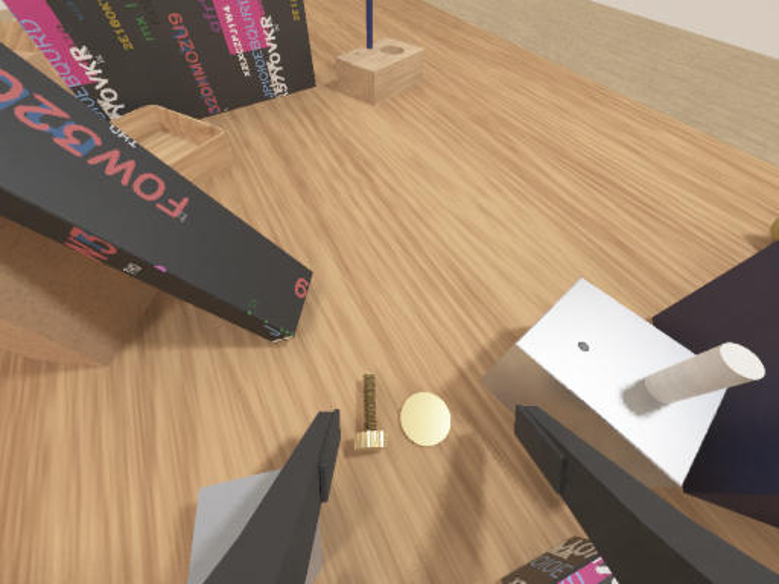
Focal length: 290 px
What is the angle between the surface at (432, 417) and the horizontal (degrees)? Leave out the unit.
0
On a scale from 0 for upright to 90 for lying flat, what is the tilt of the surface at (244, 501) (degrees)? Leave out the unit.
90
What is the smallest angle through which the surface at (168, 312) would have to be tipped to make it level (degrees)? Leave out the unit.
0
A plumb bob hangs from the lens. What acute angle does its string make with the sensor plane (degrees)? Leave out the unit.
56
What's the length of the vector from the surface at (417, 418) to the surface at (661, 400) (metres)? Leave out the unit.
0.091
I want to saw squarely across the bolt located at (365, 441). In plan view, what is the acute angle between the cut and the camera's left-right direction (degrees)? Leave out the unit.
7
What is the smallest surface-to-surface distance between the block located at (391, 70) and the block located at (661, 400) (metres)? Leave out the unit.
0.283
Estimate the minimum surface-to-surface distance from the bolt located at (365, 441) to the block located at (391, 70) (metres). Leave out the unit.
0.297
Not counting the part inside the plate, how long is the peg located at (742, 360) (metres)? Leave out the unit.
0.028
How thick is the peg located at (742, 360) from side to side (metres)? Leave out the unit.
0.010
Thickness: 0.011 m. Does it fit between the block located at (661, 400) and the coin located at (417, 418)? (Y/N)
Y
